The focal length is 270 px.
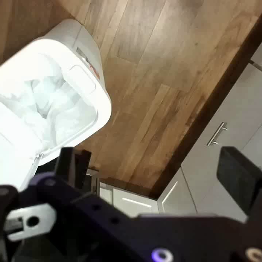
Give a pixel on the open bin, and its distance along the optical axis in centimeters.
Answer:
[101, 106], 74.7 centimeters

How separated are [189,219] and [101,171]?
1.545m

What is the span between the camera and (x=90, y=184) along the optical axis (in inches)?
59.87

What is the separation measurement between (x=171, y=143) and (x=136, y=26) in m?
0.655

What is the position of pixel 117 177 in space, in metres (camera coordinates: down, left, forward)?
(0.286, 0.087, 1.646)

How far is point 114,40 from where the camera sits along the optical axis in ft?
3.962

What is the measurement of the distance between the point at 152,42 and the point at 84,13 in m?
0.330

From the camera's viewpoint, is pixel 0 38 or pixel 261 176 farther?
pixel 0 38

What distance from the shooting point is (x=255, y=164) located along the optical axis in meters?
0.993

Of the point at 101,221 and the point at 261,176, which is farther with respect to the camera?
the point at 261,176

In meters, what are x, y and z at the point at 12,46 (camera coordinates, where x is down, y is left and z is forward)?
(-0.401, 0.558, 1.200)

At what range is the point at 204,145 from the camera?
134.4 cm

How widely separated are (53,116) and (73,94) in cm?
11.5

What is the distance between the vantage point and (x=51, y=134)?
0.926 m

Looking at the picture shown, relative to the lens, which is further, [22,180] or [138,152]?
[138,152]

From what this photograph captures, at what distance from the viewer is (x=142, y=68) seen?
50.58 inches

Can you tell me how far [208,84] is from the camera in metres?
1.355

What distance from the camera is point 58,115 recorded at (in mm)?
984
